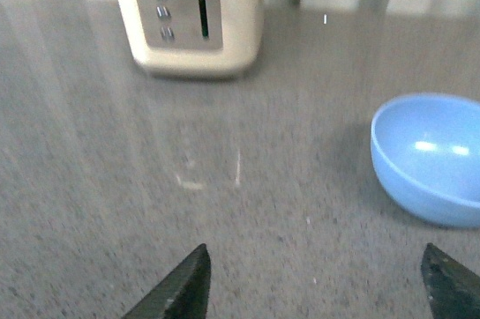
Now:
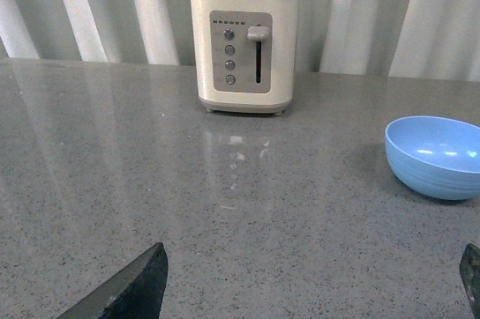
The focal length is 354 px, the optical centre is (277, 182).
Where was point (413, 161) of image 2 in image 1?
[406, 181]
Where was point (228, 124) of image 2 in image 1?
[172, 95]
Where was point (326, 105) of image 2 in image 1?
[303, 59]
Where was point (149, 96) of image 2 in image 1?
[76, 49]
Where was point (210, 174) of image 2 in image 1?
[134, 181]
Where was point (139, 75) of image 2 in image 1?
[69, 15]
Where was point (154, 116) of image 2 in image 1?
[76, 83]
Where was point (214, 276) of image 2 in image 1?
out of view
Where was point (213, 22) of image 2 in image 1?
out of view
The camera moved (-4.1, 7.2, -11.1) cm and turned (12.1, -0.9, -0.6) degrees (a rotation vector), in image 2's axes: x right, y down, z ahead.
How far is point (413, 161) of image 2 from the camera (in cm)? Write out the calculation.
In image 1: (406, 181)
Lens distortion: small
Corrected for the turn = (406, 181) rotated by (-12.1, 0.9, 0.6) degrees = (415, 259)
Disparity in y = 259 - 161 = 98 px
Pixels from centre = 259 - 182 = 77 px
Depth = (focal length · move down - pixels from centre · move ahead) / disparity = (354 · 7.2 - 77 · (-11.1)) / 98 = (2548.8 - (-854.7)) / 98 = 3403.5 / 98 = 34.7 cm
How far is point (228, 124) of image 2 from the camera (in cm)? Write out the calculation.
In image 1: (172, 95)
Lens distortion: small
Corrected for the turn = (172, 95) rotated by (-12.1, 0.9, 0.6) degrees = (181, 171)
Disparity in x = 181 - 228 = -47 px
Pixels from centre = 181 - 277 = -96 px
Depth = (focal length · move right - pixels from centre · move ahead) / disparity = (354 · (-4.1) - (-96) · (-11.1)) / (-47) = (-1451.4 - 1065.6) / (-47) = -2517 / (-47) = 53.6 cm
